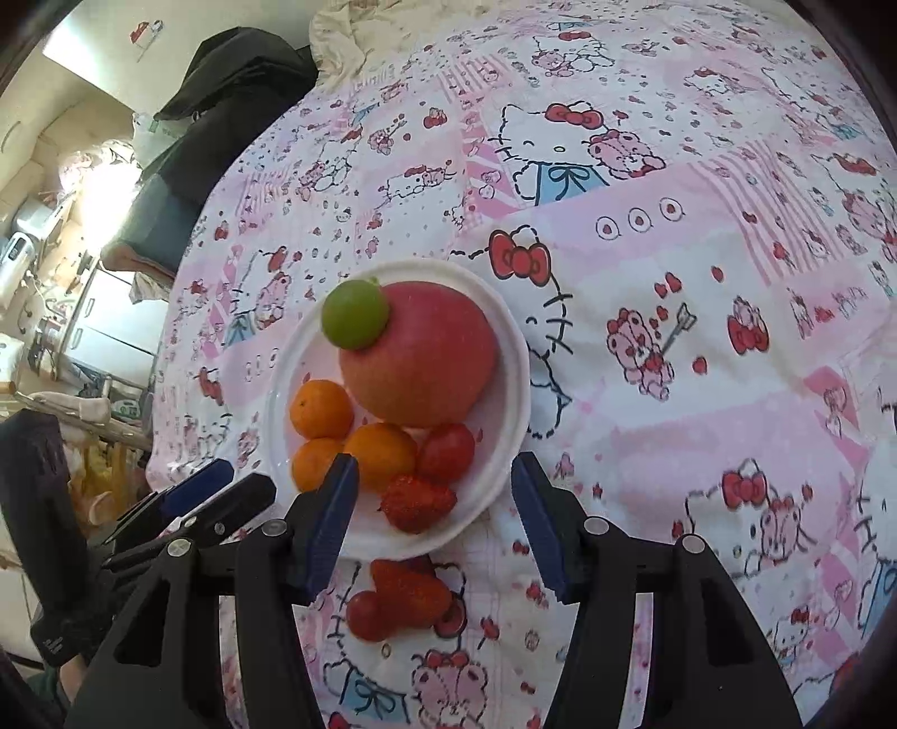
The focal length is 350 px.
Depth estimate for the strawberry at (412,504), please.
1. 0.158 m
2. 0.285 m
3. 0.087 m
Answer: 1. 0.158 m
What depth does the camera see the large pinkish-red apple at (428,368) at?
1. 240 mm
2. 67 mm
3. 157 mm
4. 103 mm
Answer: 3. 157 mm
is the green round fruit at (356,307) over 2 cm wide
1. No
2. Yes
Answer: 2. Yes
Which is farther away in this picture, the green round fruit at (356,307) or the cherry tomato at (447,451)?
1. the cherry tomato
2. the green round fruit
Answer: 1. the cherry tomato
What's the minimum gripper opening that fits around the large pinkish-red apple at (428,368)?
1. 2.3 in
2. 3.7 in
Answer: 1. 2.3 in
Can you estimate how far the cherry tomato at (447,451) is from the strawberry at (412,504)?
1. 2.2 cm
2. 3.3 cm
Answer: 2. 3.3 cm
